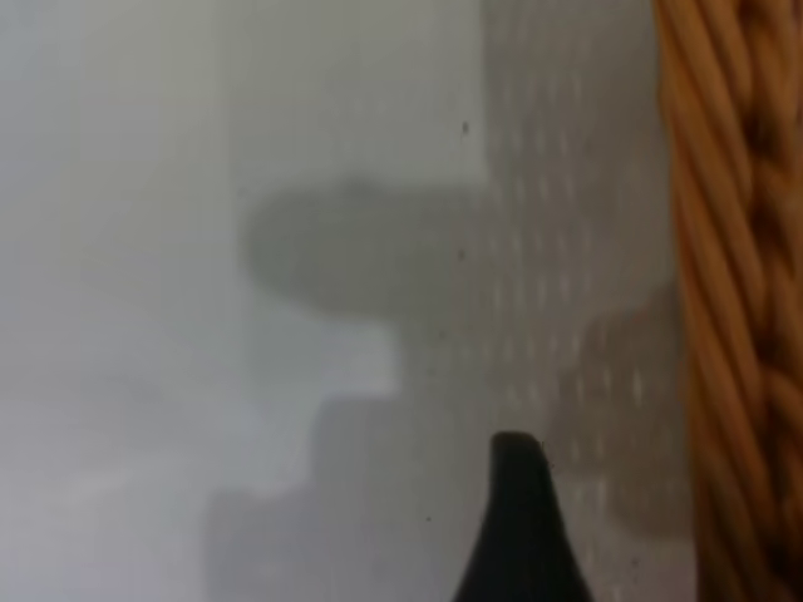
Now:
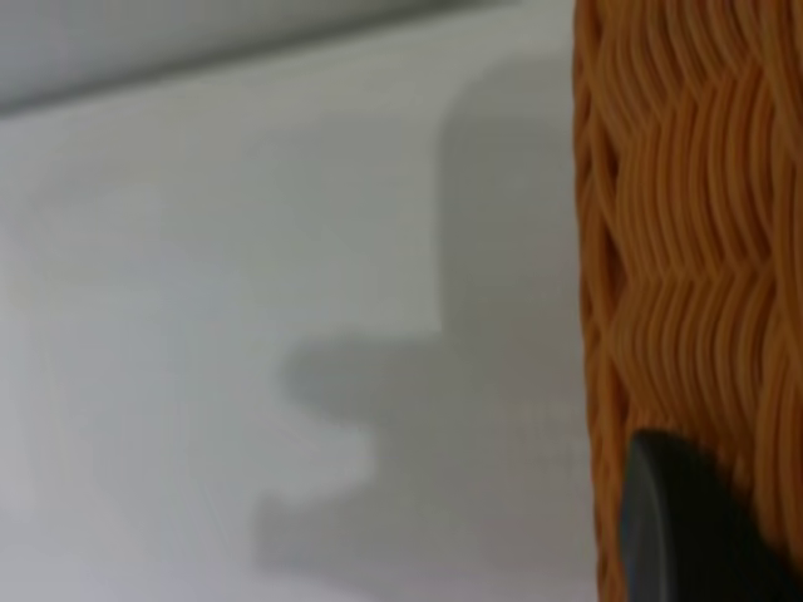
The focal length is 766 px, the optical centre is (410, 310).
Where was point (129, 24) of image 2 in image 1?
out of view
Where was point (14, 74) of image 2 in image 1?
out of view
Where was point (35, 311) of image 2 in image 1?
out of view
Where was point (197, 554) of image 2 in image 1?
out of view
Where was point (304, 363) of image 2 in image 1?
out of view
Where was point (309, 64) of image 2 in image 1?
out of view
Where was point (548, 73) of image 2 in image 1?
out of view
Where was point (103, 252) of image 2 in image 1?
out of view
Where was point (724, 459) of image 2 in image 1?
on the gripper
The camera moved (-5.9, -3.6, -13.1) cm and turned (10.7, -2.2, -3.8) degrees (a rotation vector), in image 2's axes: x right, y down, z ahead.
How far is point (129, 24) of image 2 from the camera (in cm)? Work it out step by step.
Same point in image 1: out of view, so can't triangulate
Depth by eye ≈ 31.8 cm
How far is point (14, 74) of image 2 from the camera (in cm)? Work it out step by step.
Same point in image 1: out of view, so can't triangulate
Depth by eye ≈ 33.1 cm
